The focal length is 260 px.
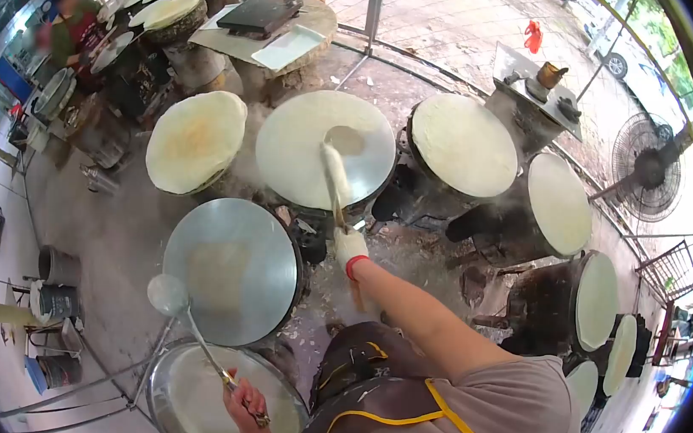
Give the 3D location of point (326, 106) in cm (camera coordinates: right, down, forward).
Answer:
(-6.0, -33.7, 74.6)

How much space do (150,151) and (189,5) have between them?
1.136 m

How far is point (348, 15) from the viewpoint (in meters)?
2.341

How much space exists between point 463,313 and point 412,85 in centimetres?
174.6

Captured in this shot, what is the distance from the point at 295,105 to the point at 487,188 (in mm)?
633

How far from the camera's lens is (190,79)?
147.5 cm

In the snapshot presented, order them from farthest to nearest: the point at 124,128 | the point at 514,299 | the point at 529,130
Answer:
1. the point at 124,128
2. the point at 514,299
3. the point at 529,130

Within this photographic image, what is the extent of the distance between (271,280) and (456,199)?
1.874 feet

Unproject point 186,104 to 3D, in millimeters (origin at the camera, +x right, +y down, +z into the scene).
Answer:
(-549, -384, 710)

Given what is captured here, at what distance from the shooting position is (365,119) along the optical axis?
74.8cm

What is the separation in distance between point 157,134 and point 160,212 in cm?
99.2

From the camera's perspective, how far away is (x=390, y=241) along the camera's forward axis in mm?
1506

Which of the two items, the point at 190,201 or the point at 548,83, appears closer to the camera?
the point at 548,83

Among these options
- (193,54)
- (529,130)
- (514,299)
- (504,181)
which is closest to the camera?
(504,181)

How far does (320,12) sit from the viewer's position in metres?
1.050

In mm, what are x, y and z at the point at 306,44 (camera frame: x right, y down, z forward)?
(-164, -744, 936)

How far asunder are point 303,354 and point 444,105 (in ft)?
4.485

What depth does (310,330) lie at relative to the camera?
1338 mm

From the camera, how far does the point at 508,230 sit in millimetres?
840

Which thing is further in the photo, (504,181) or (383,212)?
(383,212)

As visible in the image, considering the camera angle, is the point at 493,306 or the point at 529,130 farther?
the point at 493,306

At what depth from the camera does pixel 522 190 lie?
2.394 ft

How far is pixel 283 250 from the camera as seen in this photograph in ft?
2.042
